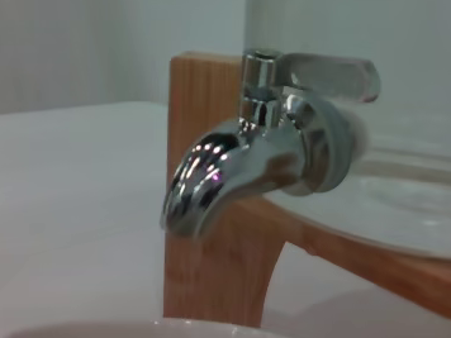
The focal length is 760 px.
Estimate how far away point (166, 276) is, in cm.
34.7
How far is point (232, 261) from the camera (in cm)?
33.3
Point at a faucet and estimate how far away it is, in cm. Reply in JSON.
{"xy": [251, 157], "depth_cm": 23.0}
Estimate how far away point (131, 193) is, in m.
0.55
